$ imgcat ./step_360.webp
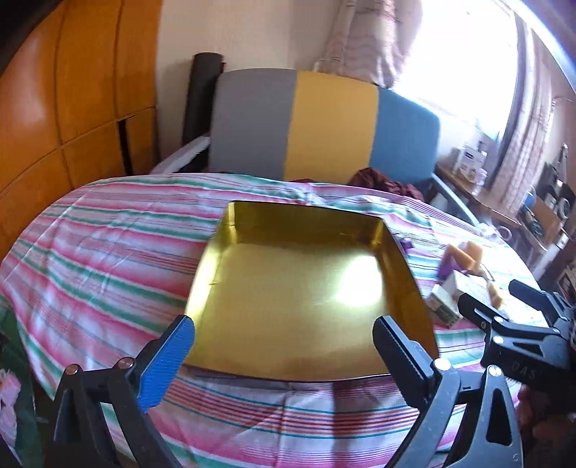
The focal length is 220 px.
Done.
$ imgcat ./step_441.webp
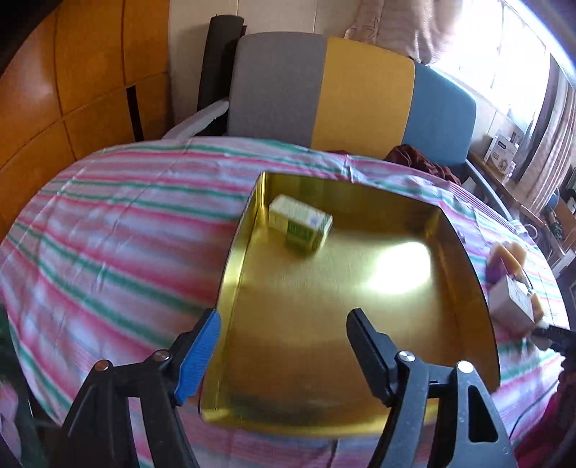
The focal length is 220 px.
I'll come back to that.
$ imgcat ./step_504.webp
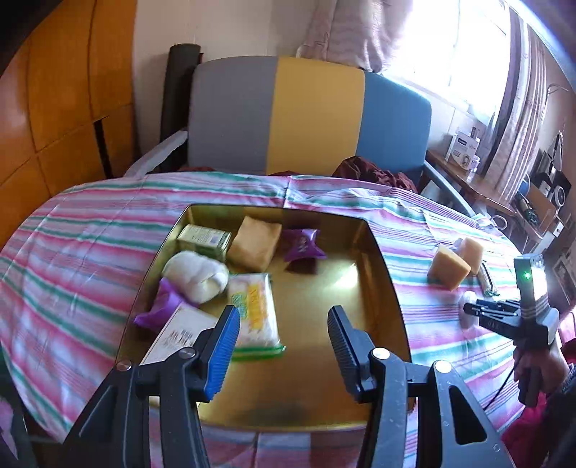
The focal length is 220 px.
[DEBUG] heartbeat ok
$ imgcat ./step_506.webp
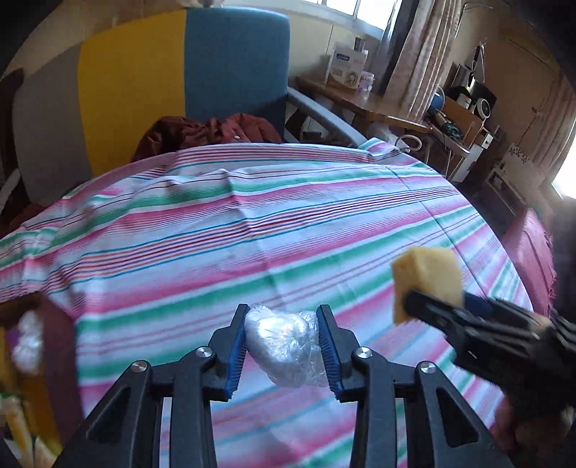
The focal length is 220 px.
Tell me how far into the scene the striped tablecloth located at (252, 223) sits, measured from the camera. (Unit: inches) 10
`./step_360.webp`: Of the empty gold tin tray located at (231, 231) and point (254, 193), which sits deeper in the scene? point (254, 193)
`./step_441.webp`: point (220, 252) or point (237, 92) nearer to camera point (220, 252)
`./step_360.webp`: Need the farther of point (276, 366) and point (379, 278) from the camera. point (379, 278)
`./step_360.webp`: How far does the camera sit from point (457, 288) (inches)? 11
